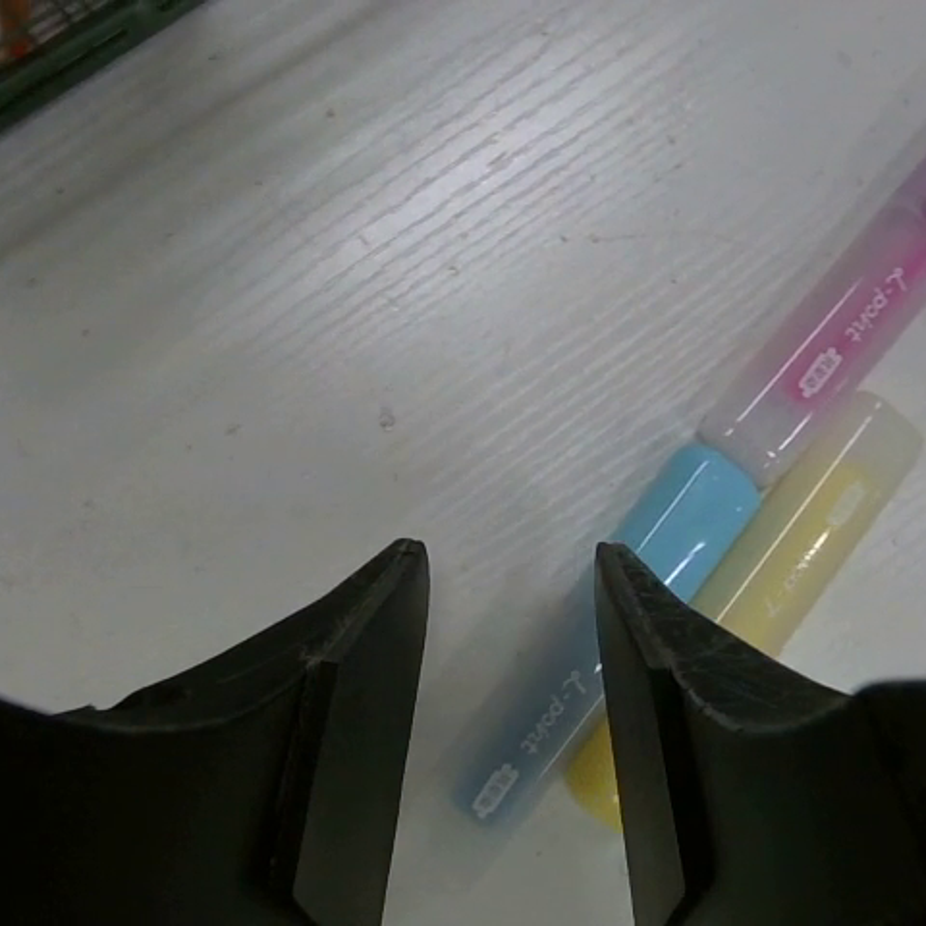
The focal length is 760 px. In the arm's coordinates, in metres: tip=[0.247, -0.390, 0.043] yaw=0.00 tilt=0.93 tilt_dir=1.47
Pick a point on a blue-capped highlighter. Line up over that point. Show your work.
Blue-capped highlighter: pixel (693, 512)
Spot straight below the gripper: (495, 546)
Offset right in the image: about 0.046 m
Offset up in the image: about 0.008 m
Image right, in the arm's axes = (cos(yaw), sin(yaw)) = (cos(0.00), sin(0.00)) = (1.000, 0.000)
Image up, in the arm's axes = (-sin(yaw), cos(yaw)) = (0.000, 1.000)
Move = offset right * image right + offset up * image up = 0.046 * (1.000, 0.000) + 0.008 * (0.000, 1.000) = (0.046, 0.008) m
Goal = tip + move = (0.247, -0.390) + (0.046, 0.008) = (0.293, -0.382) m
Distance to move = sqrt(0.046^2 + 0.008^2) = 0.047 m
Lined up before moving (within 0.02 m)? 0.047 >= 0.02, so no
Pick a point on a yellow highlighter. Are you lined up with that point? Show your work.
Yellow highlighter: pixel (817, 512)
Spot straight below the gripper: (495, 546)
Offset right in the image: about 0.076 m
Offset up in the image: about 0.008 m
Image right, in the arm's axes = (cos(yaw), sin(yaw)) = (cos(0.00), sin(0.00)) = (1.000, 0.000)
Image up, in the arm's axes = (-sin(yaw), cos(yaw)) = (0.000, 1.000)
Move = offset right * image right + offset up * image up = 0.076 * (1.000, 0.000) + 0.008 * (0.000, 1.000) = (0.076, 0.008) m
Goal = tip + move = (0.247, -0.390) + (0.076, 0.008) = (0.323, -0.382) m
Distance to move = sqrt(0.076^2 + 0.008^2) = 0.076 m
Lined up (within 0.02 m)? 0.076 >= 0.02, so no
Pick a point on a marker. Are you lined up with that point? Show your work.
Marker: pixel (830, 342)
Spot straight below the gripper: (495, 546)
Offset right in the image: about 0.078 m
Offset up in the image: about 0.048 m
Image right, in the arm's axes = (cos(yaw), sin(yaw)) = (cos(0.00), sin(0.00)) = (1.000, 0.000)
Image up, in the arm's axes = (-sin(yaw), cos(yaw)) = (0.000, 1.000)
Move = offset right * image right + offset up * image up = 0.078 * (1.000, 0.000) + 0.048 * (0.000, 1.000) = (0.078, 0.048) m
Goal = tip + move = (0.247, -0.390) + (0.078, 0.048) = (0.325, -0.342) m
Distance to move = sqrt(0.078^2 + 0.048^2) = 0.092 m
Lined up (within 0.02 m)? 0.092 >= 0.02, so no
